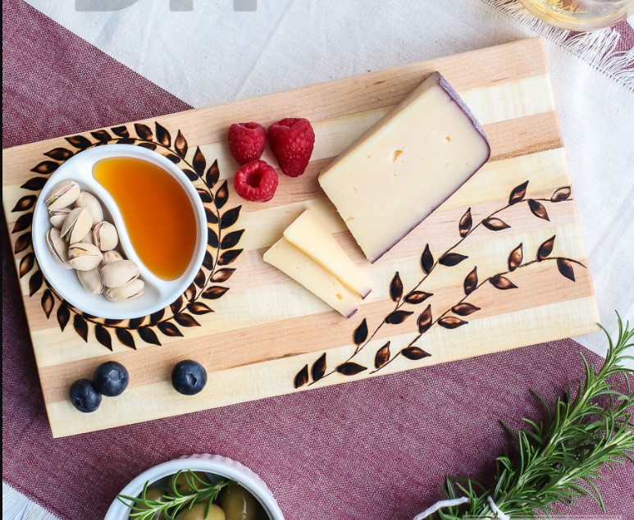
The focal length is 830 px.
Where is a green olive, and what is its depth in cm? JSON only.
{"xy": [201, 513], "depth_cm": 37.9}
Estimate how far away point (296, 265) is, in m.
0.374
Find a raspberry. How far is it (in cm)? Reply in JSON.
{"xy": [292, 144], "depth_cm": 36.0}
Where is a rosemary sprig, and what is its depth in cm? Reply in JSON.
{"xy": [174, 497], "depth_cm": 37.8}
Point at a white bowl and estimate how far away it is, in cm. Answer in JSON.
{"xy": [205, 467], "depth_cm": 37.7}
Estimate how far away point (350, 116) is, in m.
0.375
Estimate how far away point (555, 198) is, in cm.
37.9
